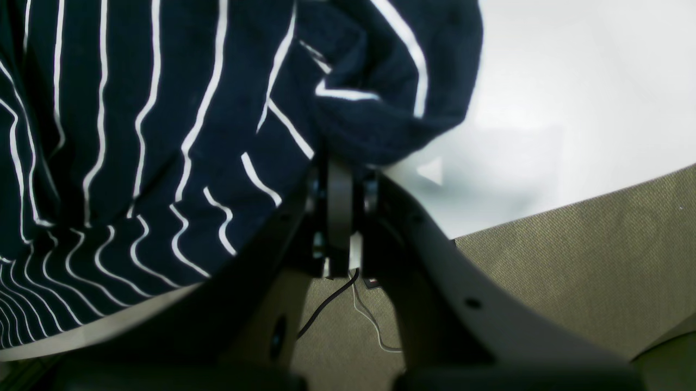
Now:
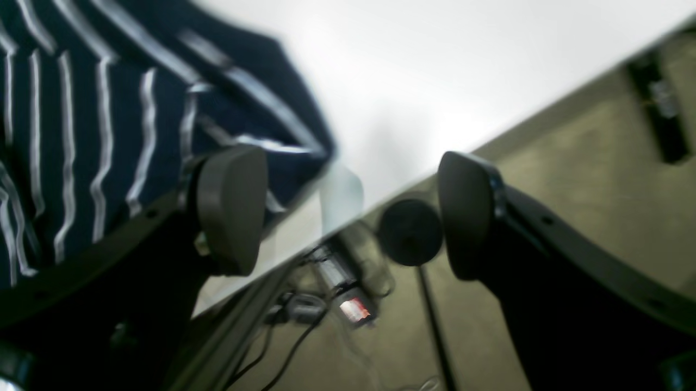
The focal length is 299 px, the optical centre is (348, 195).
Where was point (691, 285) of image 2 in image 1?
out of view
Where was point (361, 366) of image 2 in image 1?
[365, 323]
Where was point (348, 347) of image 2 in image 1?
[356, 304]
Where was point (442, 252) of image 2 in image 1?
hidden
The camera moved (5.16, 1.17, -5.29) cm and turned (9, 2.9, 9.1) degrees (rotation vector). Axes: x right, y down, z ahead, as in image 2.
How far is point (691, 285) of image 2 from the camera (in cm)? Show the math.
In image 1: out of view, so can't triangulate
Estimated depth ≈ 90.3 cm
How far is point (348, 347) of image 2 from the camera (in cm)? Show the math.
In image 1: (356, 304)
Lens distortion: small
Without the rotation = (356, 304) rotated by (-9, -2.9, -9.1) degrees = (363, 359)
Shift in x = 363 − 348 = 15 px
Pixels from centre = 363 − 348 = 15 px
Depth = (focal length × move right − pixels from centre × move ahead) ÷ shift = (299 × 5.16 − 15 × (-5.29)) ÷ 15 = (1542.84 − (-79.35)) ÷ 15 = 1622.19 ÷ 15 = 108.1 cm
